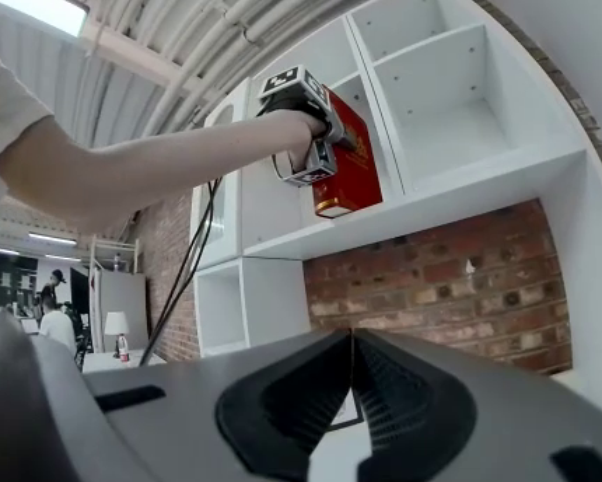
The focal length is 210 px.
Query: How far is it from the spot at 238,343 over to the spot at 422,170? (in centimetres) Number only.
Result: 77.5
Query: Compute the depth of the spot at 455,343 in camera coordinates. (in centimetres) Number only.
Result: 43.1
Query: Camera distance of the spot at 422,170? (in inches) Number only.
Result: 18.7
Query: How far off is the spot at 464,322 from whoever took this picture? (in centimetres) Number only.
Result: 42.4
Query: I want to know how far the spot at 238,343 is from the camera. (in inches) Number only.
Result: 26.9
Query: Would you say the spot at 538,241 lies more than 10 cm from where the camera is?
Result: yes
